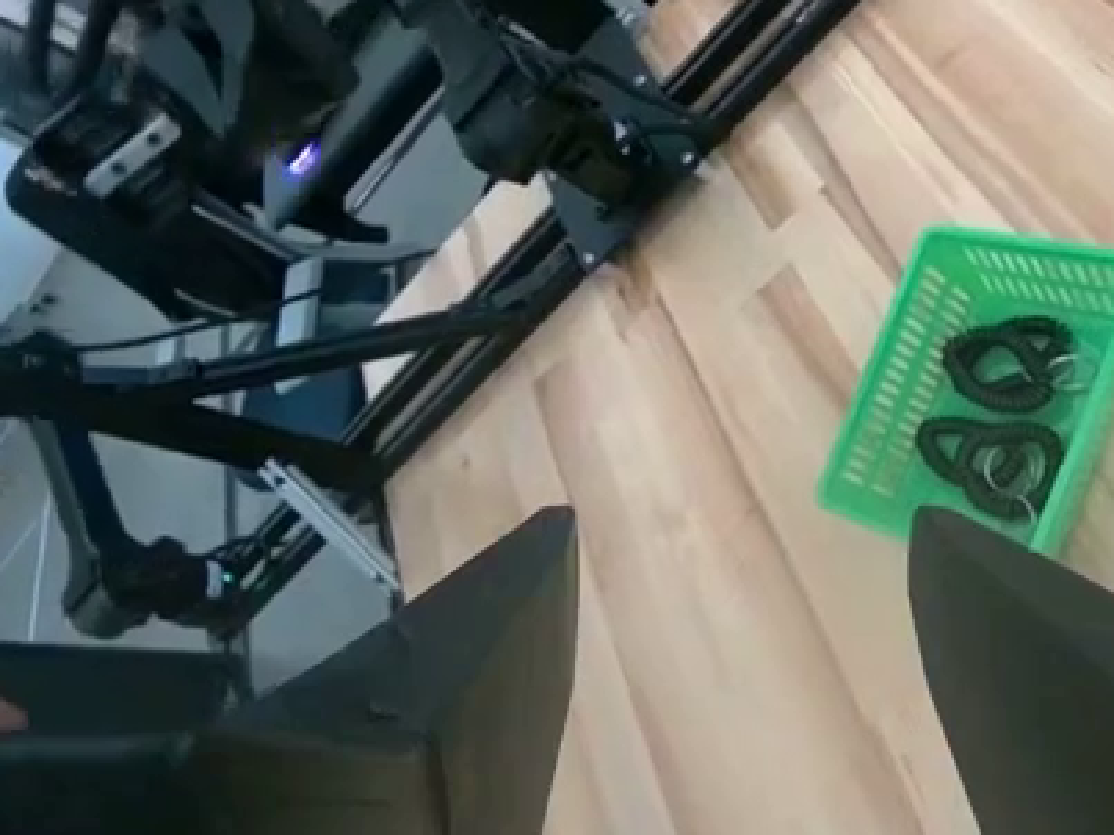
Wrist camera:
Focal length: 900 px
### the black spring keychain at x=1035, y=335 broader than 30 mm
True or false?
True.

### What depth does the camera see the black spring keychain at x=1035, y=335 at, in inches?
17.6 in.

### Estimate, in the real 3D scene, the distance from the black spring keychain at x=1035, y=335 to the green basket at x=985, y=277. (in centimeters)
3.9 cm.

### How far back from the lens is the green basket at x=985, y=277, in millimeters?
458 mm.

